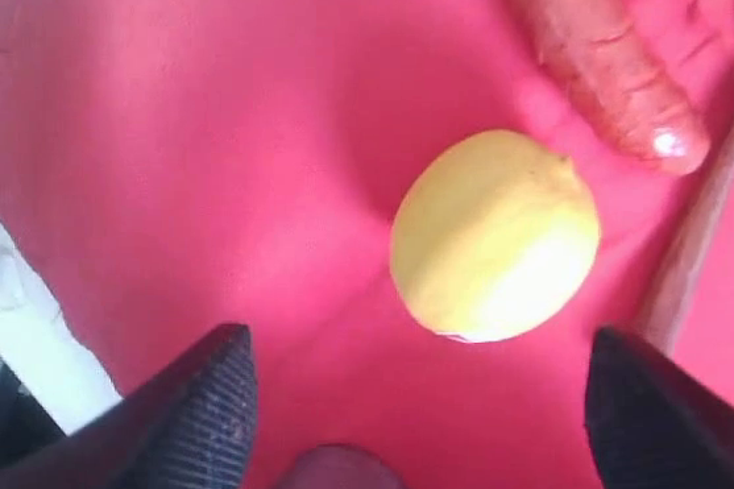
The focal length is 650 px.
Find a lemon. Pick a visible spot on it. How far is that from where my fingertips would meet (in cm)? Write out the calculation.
Where the fingertips would meet: at (427, 373), depth ≈ 12.0 cm
Lemon: at (496, 228), depth ≈ 17.4 cm
Forward = object depth - fingertip depth = 17.4 - 12.0 = 5.4 cm
Right of the fingertips ≈ 1.9 cm
Down from the fingertips ≈ -2.4 cm
Total distance = √(forward² + right² + down²) = √(5.4² + 1.9² + (-2.4)²) = 6.2 cm
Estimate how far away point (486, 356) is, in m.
0.236
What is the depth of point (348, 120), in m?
0.228
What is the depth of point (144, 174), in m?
0.248
